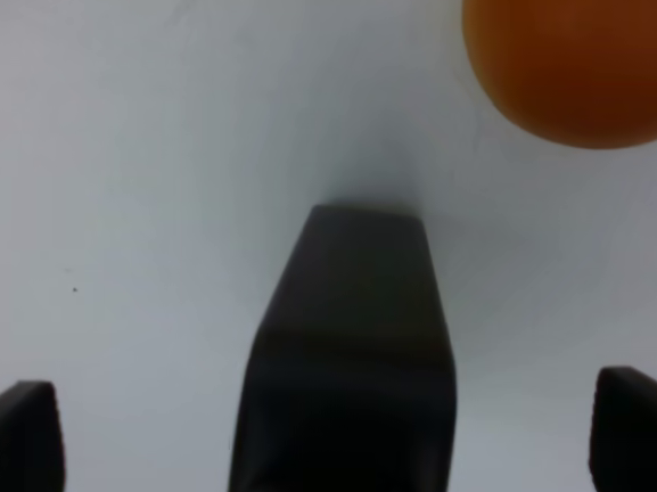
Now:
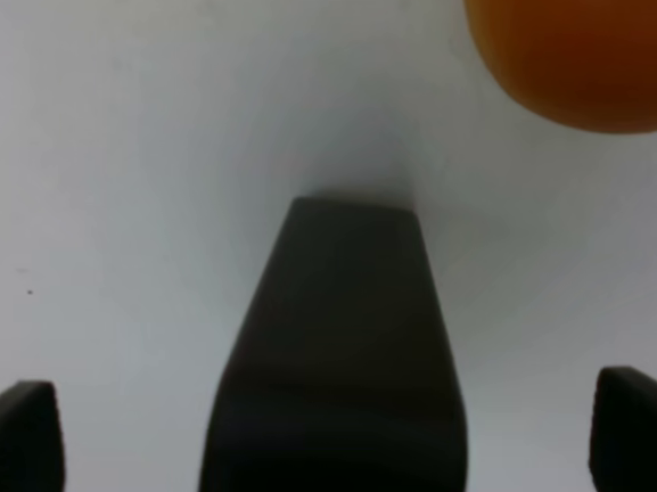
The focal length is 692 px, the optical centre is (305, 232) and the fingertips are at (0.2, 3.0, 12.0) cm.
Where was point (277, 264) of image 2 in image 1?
[297, 256]
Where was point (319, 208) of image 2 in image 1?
[335, 213]
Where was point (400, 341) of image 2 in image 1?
[401, 312]
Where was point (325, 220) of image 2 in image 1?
[340, 223]
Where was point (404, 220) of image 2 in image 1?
[412, 225]
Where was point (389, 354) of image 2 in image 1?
[392, 321]
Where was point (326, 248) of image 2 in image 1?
[340, 245]
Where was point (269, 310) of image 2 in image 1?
[291, 289]
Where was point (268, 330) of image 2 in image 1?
[291, 303]
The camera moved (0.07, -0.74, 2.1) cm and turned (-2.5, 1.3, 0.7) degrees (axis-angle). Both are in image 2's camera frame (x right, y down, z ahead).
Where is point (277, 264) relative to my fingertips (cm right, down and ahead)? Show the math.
Same point in image 1: (297, 256)
Lens distortion: small
Without the rotation = (297, 256) rotated by (2.5, -1.3, -0.7) degrees = (281, 226)
Disparity in y = 226 - 264 = -38 px
Pixels from centre = 226 - 232 = -6 px
Depth = (focal length * move down - pixels from centre * move ahead) / disparity = (692 * (-0.74) - (-6) * 2.1) / (-38) = (-512.08 - (-12.6)) / (-38) = -499.48 / (-38) = 13.1 cm
Right of the camera = (x - centre x) * depth / focal length = (277 - 305) * 13.1 / 692 = -0.5 cm
Down from the camera = (y - centre y) * depth / focal length = (264 - 232) * 13.1 / 692 = 0.6 cm
Offset = (right, down, depth) - fingertips = (-0.5, 0.6, 13.1) - (0.2, 3.0, 12.0) = (-0.7, -2.4, 1.1) cm
Is that point where the fingertips would close? no
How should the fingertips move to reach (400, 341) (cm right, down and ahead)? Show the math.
Same point in image 1: (401, 312)
Lens distortion: small
Without the rotation = (401, 312) rotated by (2.5, -1.3, -0.7) degrees = (385, 280)
Disparity in y = 280 - 341 = -61 px
Pixels from centre = 280 - 232 = 48 px
Depth = (focal length * move down - pixels from centre * move ahead) / disparity = (692 * (-0.74) - 48 * 2.1) / (-61) = (-512.08 - 100.8) / (-61) = -612.88 / (-61) = 10.0 cm
Right of the camera = (x - centre x) * depth / focal length = (400 - 305) * 10.0 / 692 = 1.4 cm
Down from the camera = (y - centre y) * depth / focal length = (341 - 232) * 10.0 / 692 = 1.6 cm
Offset = (right, down, depth) - fingertips = (1.4, 1.6, 10.0) - (0.2, 3.0, 12.0) = (1.2, -1.4, -2.0) cm
Is that point where the fingertips would close? no
